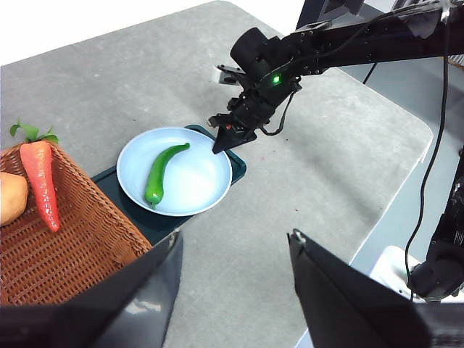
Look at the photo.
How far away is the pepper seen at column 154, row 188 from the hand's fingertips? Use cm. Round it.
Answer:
About 44 cm
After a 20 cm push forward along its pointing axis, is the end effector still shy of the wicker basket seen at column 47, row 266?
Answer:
Yes
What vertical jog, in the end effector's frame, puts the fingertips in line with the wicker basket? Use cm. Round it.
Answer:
21 cm down
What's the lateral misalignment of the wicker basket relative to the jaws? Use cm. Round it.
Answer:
26 cm left
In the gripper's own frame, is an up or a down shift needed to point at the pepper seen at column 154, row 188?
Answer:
Down
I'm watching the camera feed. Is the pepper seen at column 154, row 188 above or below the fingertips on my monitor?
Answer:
Above
